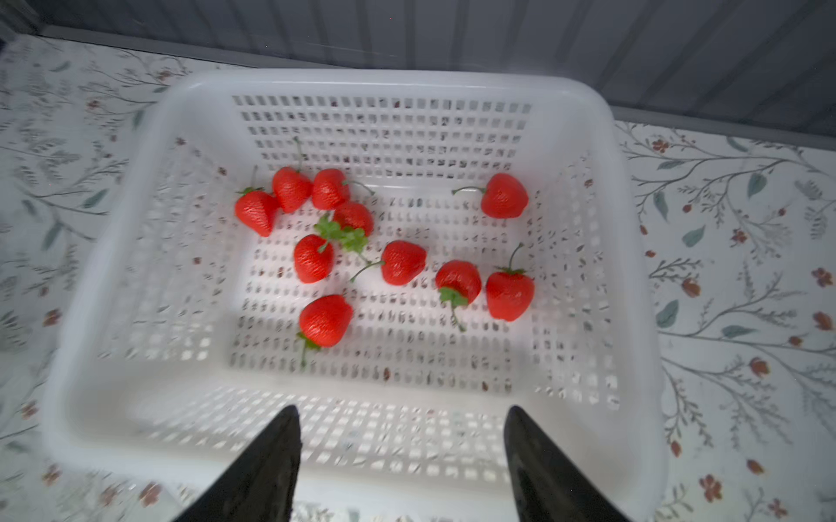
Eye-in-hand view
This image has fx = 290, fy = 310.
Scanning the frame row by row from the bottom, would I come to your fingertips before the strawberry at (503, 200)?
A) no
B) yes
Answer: B)
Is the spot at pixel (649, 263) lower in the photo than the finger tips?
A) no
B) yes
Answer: A)
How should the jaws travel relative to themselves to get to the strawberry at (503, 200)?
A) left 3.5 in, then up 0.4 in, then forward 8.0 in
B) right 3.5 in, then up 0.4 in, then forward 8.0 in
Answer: B)
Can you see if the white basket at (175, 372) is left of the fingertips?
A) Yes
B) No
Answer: A)
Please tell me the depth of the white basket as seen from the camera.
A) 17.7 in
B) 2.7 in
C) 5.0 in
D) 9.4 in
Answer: D)
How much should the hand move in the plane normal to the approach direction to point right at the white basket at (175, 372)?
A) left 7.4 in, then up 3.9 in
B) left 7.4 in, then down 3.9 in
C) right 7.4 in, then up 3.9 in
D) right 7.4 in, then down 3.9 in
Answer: B)
